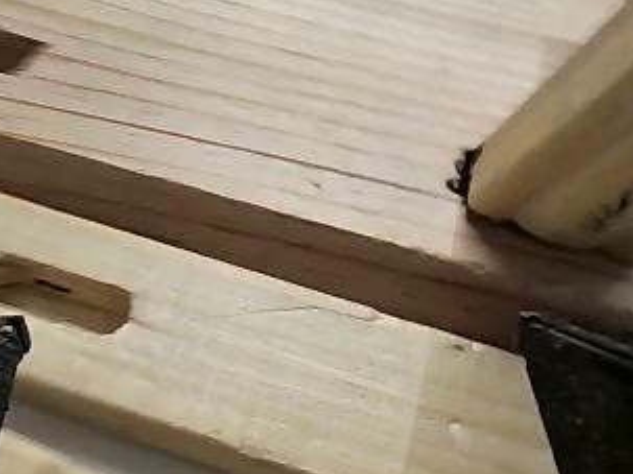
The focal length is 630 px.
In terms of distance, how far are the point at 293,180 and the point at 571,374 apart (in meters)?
0.07

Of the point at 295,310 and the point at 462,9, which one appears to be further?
the point at 462,9

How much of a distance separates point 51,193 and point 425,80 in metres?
0.09

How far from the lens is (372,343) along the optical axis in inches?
4.65

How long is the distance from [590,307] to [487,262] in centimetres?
2.0

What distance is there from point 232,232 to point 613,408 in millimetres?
80

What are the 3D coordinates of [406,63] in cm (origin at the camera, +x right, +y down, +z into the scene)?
(2.1, -4.1, 15.8)

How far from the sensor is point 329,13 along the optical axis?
0.17 m

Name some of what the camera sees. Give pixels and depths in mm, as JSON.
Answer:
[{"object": "board", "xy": [195, 42], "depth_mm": 154}]

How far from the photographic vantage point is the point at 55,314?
4.76 inches

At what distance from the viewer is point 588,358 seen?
7.9 centimetres

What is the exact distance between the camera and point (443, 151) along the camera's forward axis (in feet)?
0.46

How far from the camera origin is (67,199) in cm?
13.6

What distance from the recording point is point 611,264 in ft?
0.42

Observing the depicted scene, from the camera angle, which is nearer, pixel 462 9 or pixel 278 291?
pixel 278 291

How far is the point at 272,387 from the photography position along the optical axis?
11.1 centimetres

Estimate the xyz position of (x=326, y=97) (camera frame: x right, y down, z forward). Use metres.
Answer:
(0.002, -0.032, 0.148)
